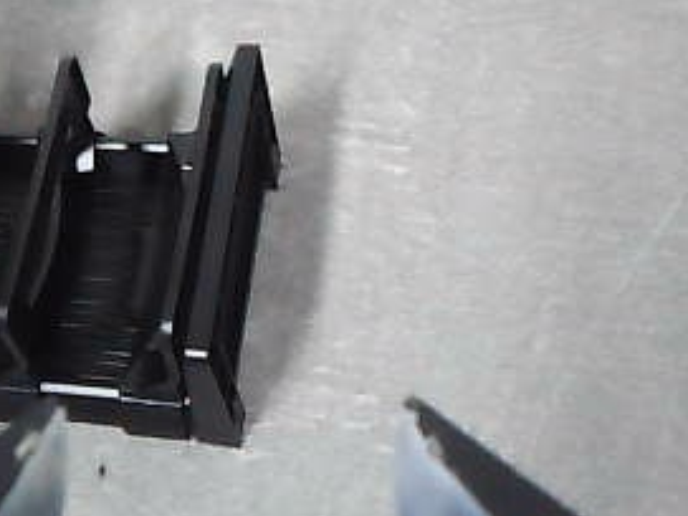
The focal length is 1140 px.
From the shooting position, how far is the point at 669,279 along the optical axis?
425mm

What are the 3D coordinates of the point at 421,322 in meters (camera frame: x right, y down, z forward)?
(0.028, 0.023, 0.422)

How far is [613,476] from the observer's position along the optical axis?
39.3 centimetres

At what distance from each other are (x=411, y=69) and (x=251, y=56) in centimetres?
10.6

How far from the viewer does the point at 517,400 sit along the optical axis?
40.7 cm

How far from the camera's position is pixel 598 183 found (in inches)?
17.49

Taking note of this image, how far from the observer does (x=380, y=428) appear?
405 mm

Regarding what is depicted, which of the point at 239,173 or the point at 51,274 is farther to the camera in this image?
the point at 51,274

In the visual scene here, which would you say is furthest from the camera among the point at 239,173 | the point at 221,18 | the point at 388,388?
the point at 221,18

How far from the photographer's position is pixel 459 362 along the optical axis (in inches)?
16.31

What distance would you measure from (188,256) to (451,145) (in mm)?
144

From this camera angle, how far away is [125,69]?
48.1cm

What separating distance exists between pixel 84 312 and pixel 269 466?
0.291ft

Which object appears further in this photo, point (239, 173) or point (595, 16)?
point (595, 16)

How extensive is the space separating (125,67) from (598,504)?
0.845 ft

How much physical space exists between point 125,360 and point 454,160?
0.495 feet

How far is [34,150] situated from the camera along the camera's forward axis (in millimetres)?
440

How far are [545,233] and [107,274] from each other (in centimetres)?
16.5

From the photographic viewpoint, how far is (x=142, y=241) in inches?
16.94

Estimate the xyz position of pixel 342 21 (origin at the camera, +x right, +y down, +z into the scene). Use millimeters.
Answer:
(0, -102, 487)

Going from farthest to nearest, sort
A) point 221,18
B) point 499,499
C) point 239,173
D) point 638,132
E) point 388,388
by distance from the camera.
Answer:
point 221,18, point 638,132, point 388,388, point 239,173, point 499,499

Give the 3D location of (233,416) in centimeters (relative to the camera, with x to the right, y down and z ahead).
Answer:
(-3.7, 5.3, 38.4)

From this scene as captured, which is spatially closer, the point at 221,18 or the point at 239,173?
the point at 239,173
